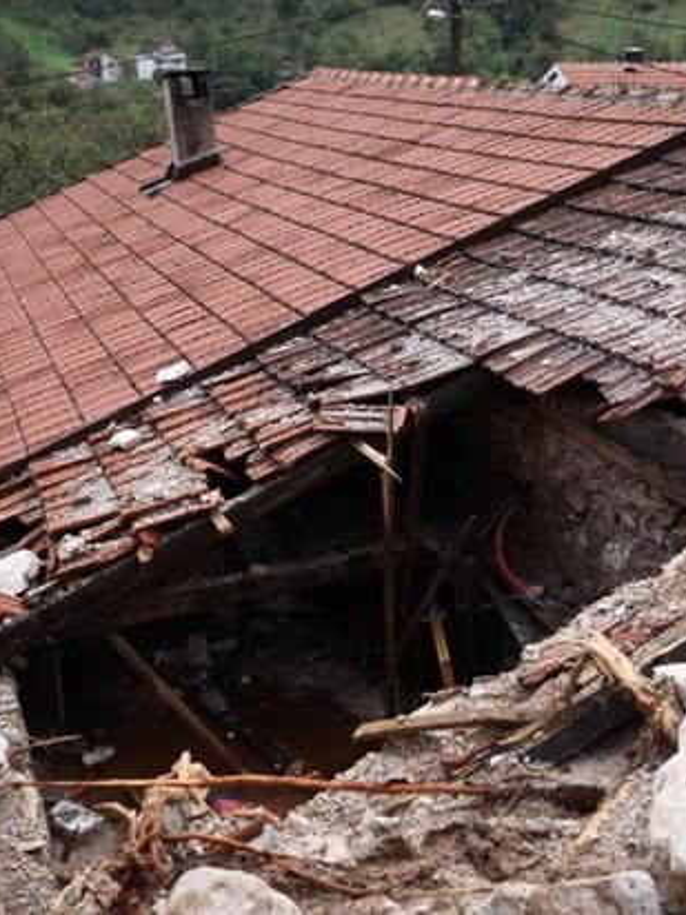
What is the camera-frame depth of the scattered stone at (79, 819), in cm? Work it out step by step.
Opposite edges: (53, 804), (97, 829)
Real span across the line of sight ≈ 18.1 cm
Apparent span = √((97 − 53)² + (829 − 804)²) = 51 px
Focal length ≈ 1110 px
Depth = focal length × real span ÷ apparent span = 1110 × 18.1 ÷ 51 = 393.9 cm
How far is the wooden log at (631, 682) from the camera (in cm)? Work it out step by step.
Opposite edges: (591, 634), (677, 741)
Real span across the line of sight ≈ 40.0 cm
Apparent span = √((677 − 591)² + (741 − 634)²) = 137 px
Depth = focal length × real span ÷ apparent span = 1110 × 40.0 ÷ 137 = 324.1 cm
